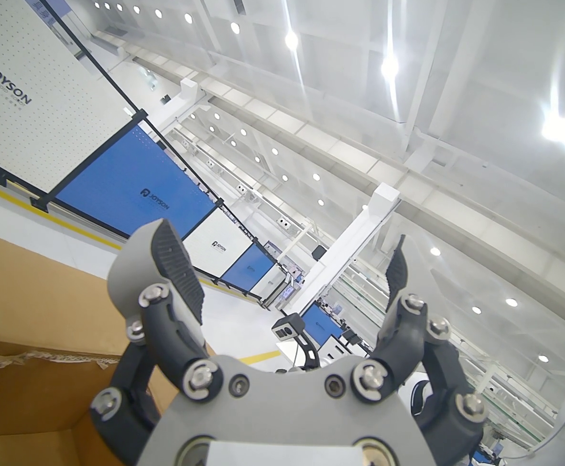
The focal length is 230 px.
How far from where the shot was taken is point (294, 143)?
10222mm

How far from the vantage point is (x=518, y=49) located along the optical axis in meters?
4.217

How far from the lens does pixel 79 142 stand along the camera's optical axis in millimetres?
1741

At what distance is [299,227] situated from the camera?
1069.0cm

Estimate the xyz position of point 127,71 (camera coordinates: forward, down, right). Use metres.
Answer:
(11.767, -8.761, -8.496)

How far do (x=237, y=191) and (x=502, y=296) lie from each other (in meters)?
11.399

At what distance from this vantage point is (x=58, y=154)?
1.689 meters

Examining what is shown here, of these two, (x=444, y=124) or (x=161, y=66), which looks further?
(x=161, y=66)

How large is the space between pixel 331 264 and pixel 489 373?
7.436 metres

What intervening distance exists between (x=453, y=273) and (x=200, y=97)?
14.327m

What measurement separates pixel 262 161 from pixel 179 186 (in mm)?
9768

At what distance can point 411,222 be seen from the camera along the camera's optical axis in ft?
27.589

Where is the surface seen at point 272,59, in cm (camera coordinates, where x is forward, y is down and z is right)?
(896.7, -714.2, -42.4)

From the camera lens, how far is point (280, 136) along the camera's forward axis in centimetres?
1052.1

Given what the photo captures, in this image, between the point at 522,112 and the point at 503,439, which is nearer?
the point at 522,112

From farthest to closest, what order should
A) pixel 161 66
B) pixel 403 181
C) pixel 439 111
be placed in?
pixel 161 66 > pixel 403 181 > pixel 439 111

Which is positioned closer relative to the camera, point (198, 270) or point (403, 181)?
point (198, 270)

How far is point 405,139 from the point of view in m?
7.783

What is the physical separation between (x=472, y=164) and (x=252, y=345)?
27.850ft

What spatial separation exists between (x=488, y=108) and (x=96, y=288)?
28.283 feet

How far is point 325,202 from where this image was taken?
36.298ft

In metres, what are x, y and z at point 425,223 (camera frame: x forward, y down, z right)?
(8.167, -0.345, 5.250)

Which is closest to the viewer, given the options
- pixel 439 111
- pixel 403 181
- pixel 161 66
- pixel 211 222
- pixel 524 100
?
pixel 211 222
